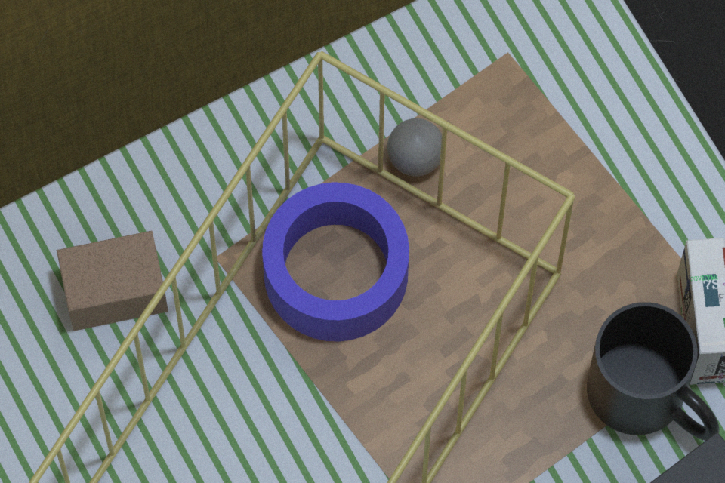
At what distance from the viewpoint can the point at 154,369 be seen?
2362 millimetres

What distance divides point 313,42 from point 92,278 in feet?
1.850

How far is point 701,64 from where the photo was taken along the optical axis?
3396mm

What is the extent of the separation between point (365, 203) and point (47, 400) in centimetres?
27.1

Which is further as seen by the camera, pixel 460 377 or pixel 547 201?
pixel 547 201

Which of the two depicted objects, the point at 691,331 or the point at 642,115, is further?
the point at 642,115

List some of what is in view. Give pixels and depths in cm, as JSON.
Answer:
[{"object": "box", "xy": [704, 305], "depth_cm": 230.3}]

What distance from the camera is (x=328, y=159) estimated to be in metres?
2.419

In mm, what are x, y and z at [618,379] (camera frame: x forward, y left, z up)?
(2355, -186, -100)

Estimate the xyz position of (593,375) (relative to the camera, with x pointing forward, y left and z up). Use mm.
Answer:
(2301, -164, -95)

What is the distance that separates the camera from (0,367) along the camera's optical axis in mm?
2362

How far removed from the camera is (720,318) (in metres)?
2.300

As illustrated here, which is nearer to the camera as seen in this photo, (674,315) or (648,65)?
(674,315)

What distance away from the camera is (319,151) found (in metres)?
2.421

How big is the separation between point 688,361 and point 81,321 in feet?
1.436

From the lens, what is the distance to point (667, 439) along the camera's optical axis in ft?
7.693

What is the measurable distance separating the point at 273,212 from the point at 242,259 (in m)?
0.043

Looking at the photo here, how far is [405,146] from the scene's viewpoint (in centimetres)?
237.8
